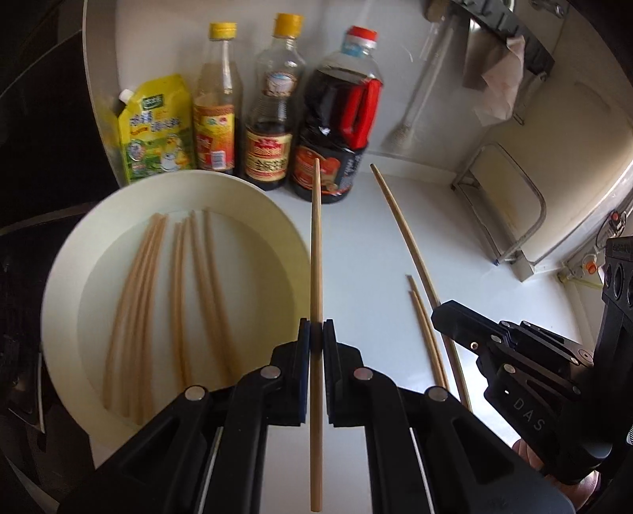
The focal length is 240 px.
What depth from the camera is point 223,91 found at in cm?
21.9

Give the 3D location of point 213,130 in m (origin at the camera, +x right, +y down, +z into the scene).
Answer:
(-0.129, -0.169, 0.250)

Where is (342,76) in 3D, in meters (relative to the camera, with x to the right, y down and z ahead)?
(0.029, -0.211, 0.209)

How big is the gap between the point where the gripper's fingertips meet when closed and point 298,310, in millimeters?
107

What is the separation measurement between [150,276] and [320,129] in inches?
10.33

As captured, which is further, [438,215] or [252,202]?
[438,215]

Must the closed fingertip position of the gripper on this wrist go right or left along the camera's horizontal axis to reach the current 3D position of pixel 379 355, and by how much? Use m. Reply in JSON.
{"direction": "right", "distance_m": 0.072}

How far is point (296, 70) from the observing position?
0.681 feet

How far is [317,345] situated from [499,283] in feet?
1.389

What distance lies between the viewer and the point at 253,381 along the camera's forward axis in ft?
0.246

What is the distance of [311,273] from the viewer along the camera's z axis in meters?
0.142

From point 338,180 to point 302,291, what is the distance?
176mm

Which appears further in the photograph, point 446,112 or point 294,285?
point 446,112

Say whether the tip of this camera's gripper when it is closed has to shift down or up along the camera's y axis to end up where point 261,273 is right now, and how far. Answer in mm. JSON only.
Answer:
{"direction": "up", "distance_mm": 26}

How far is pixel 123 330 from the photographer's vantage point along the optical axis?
7.18 inches

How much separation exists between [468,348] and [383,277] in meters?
0.199

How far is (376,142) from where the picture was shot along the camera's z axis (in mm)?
392

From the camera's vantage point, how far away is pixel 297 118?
278 millimetres

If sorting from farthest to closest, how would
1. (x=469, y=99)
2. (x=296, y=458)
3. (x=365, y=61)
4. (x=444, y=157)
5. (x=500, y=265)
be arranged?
(x=444, y=157) → (x=500, y=265) → (x=469, y=99) → (x=365, y=61) → (x=296, y=458)

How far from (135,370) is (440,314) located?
10.36 inches

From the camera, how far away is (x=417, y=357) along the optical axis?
0.856 ft

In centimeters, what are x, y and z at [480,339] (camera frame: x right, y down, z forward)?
(9.5, 4.3, 11.2)

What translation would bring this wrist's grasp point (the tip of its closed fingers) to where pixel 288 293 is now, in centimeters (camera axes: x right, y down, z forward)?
(-2.8, -0.6, 11.7)

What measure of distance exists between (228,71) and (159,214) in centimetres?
19.7

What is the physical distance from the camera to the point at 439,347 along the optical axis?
0.271 meters

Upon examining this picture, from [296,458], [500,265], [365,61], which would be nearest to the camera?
[296,458]

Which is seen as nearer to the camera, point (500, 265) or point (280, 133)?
point (280, 133)
